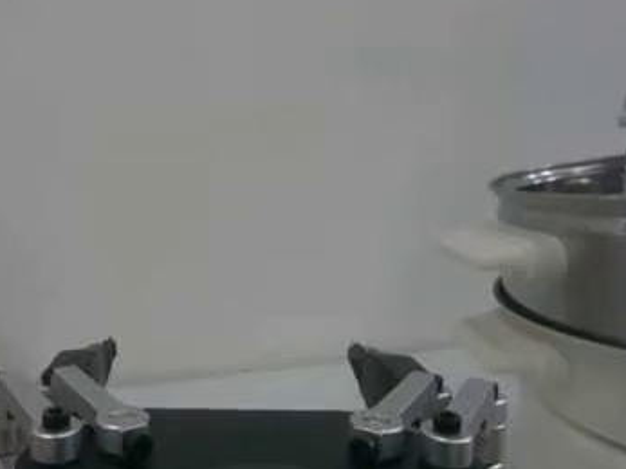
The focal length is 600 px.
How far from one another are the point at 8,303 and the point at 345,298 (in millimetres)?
402

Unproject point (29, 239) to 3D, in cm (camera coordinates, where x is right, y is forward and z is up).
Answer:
(-33.3, 65.6, -0.6)

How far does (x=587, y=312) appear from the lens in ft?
1.099

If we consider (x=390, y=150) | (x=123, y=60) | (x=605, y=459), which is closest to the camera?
(x=605, y=459)

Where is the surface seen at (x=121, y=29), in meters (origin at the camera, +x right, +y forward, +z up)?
(-0.213, 0.633, 0.229)

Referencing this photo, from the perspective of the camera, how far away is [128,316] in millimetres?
686

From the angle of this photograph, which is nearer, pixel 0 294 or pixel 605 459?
pixel 605 459

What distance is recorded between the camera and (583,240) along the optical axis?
0.329 m

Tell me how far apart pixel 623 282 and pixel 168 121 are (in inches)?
19.03

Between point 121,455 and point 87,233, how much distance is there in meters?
0.563

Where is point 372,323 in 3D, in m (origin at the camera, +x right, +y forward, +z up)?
(0.066, 0.725, -0.104)

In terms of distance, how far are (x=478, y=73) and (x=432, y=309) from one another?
10.74 inches

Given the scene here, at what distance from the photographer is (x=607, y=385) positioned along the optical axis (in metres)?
0.337

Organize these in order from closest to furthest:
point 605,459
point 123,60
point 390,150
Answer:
point 605,459 → point 123,60 → point 390,150

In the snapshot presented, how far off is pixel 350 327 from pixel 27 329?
38.6cm

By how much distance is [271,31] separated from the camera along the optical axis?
65.5 cm

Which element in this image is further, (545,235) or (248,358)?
(248,358)

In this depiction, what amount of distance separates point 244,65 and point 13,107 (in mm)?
269

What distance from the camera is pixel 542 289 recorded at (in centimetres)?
35.8

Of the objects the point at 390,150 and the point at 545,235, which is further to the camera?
the point at 390,150

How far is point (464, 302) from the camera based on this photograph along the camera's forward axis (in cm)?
73.8

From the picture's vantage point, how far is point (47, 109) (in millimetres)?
634

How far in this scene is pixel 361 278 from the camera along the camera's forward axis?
0.714m
